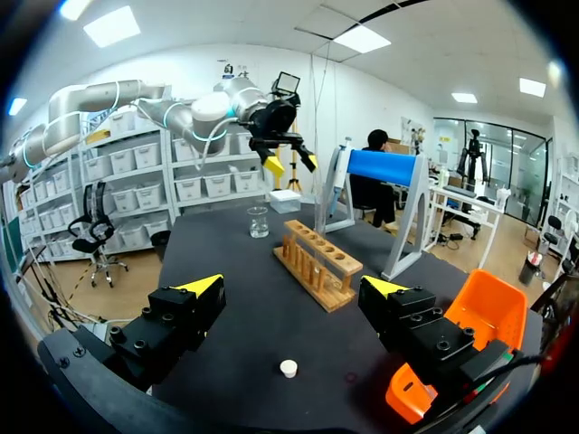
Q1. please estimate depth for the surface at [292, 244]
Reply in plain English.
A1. 17.1 inches, roughly.

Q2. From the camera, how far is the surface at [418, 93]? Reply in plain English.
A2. Depth: 130.2 inches.

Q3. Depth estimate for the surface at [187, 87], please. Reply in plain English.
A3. Estimated at 70.0 inches.

